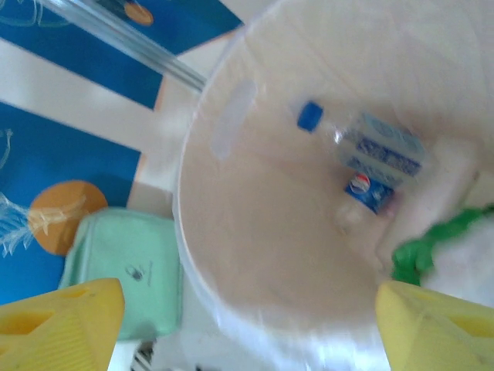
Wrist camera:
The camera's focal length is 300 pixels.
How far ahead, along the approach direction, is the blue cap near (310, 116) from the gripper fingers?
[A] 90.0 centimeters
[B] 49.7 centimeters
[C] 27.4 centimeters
[C]
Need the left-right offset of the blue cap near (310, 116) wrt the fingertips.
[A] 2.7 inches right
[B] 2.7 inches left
[A]
